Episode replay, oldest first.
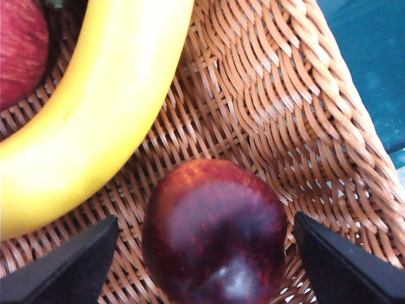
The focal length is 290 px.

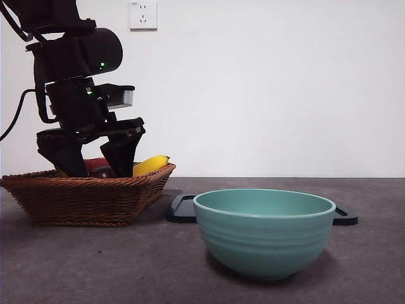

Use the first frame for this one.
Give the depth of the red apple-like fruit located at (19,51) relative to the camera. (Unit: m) 0.111 meters
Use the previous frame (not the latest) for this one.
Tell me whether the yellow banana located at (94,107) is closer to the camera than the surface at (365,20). yes
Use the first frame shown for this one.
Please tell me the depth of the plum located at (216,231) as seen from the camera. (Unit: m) 0.098 meters
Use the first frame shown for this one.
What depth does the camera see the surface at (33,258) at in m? 0.154 meters
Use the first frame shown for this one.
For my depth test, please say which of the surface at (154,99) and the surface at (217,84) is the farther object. the surface at (217,84)
